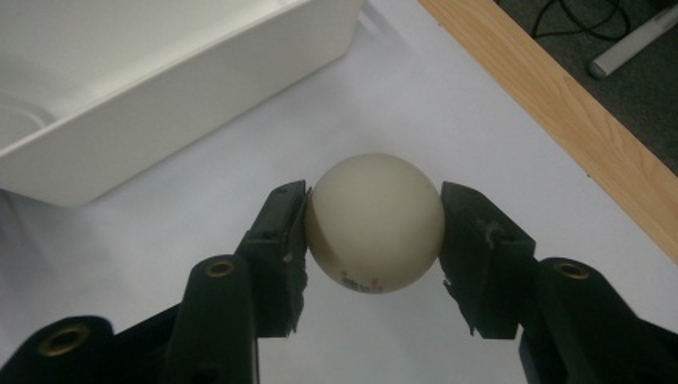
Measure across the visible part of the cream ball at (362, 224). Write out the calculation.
True size ≈ 3.7 cm
Edge pixels: (306, 224), (443, 224)
Size in pixels = 443 − 306 = 137 px
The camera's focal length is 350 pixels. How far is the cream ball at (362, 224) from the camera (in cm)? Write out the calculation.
Depth = focal length × true size ÷ size in pixels = 350 × 3.7 ÷ 137 = 9.5 cm
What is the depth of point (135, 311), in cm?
23.5
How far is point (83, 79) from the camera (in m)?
0.266
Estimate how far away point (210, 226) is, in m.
0.258
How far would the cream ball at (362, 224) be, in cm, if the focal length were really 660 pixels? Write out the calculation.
Depth = focal length × true size ÷ size in pixels = 660 × 3.7 ÷ 137 = 17.8 cm
